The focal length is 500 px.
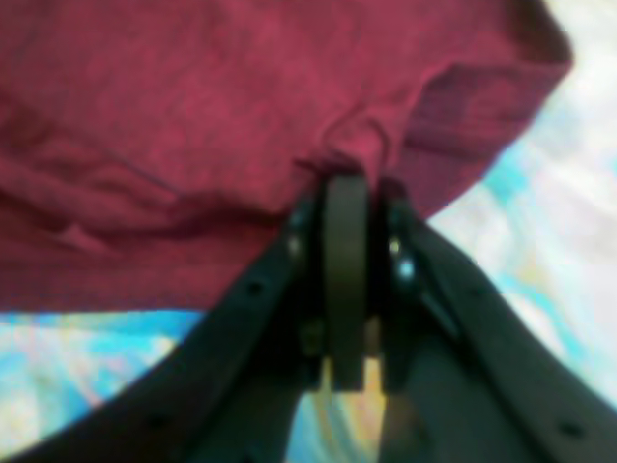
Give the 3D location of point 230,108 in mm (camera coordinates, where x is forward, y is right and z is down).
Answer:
(170, -25, -40)

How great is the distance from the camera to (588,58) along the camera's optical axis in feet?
0.495

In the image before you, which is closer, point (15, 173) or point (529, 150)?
point (529, 150)

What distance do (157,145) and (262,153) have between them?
0.122 feet

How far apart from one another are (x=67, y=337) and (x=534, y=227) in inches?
6.51

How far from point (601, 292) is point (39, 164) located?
0.188 m

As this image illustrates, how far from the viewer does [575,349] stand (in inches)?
5.14

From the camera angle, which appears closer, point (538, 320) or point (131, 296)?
point (538, 320)

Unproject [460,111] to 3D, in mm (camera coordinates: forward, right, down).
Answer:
(143, 45, -35)

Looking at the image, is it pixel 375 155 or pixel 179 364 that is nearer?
pixel 179 364

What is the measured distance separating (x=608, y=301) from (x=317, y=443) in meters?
0.094

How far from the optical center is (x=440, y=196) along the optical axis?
14.3 cm

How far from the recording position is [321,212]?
10.9 centimetres

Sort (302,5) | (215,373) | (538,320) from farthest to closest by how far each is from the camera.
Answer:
(302,5) > (538,320) > (215,373)

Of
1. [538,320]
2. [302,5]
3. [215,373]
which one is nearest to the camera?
[215,373]

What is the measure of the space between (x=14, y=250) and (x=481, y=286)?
0.164 meters

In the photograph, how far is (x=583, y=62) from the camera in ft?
0.495

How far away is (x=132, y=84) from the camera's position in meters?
0.182

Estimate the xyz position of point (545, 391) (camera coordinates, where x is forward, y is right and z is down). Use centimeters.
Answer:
(5.7, 2.9, 1.9)

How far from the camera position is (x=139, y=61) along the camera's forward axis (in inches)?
7.24

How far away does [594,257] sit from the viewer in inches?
5.33

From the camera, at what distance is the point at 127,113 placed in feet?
0.589

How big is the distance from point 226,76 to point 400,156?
68 millimetres
